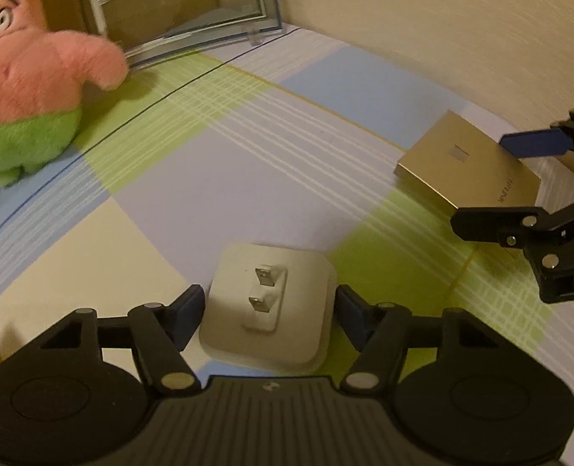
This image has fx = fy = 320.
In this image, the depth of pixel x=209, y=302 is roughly 0.14 m.
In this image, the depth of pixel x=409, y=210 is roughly 0.20 m.
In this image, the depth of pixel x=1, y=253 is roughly 0.19 m.
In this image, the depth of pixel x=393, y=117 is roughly 0.24 m.
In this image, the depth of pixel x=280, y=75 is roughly 0.28 m.
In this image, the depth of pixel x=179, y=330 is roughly 0.11 m.
